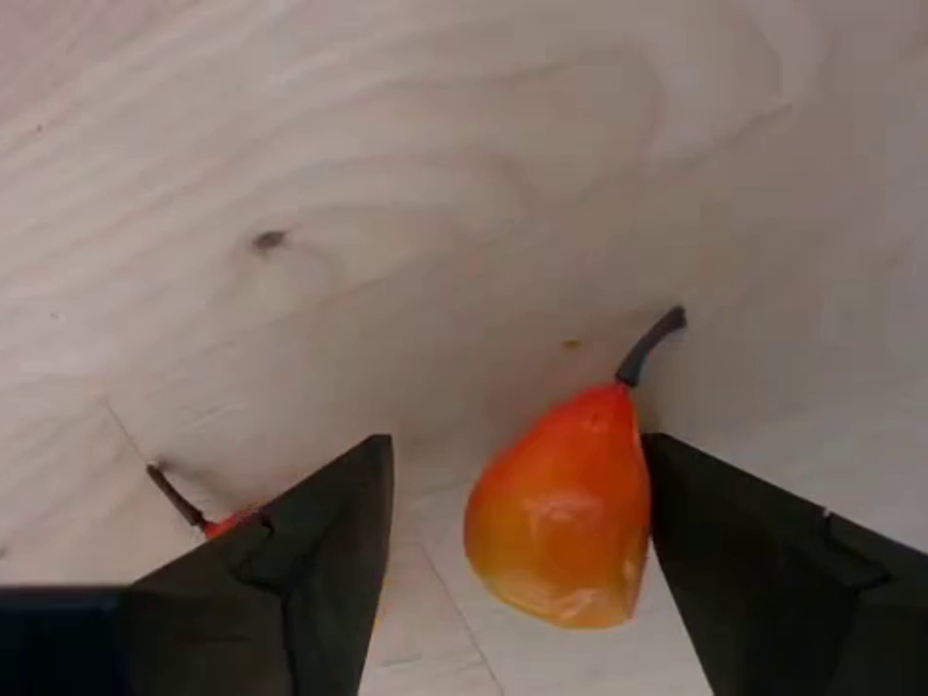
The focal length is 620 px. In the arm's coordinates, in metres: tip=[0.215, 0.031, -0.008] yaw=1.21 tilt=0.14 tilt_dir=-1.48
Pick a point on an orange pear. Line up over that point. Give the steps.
Orange pear: at (565, 507)
Where the gripper would land: (515, 456)
Gap right in the image ≈ 0.008 m
Gap up in the image ≈ 0.004 m
Image right, in the arm's axes = (cos(yaw), sin(yaw)) = (cos(1.21), sin(1.21)) = (0.353, 0.936)
Image up, in the arm's axes = (-sin(yaw), cos(yaw)) = (-0.936, 0.353)
Move = gap right × image right + gap up × image up = 0.008 × (0.353, 0.936) + 0.004 × (-0.936, 0.353) = (-0.001, 0.009) m
Target = tip + move = (0.215, 0.031) + (-0.001, 0.009) = (0.214, 0.040) m
Distance to move = √((-0.001)² + 0.009²) = 0.009 m
Lined up to begin with (within 0.02 m)? 0.009 < 0.02, so yes
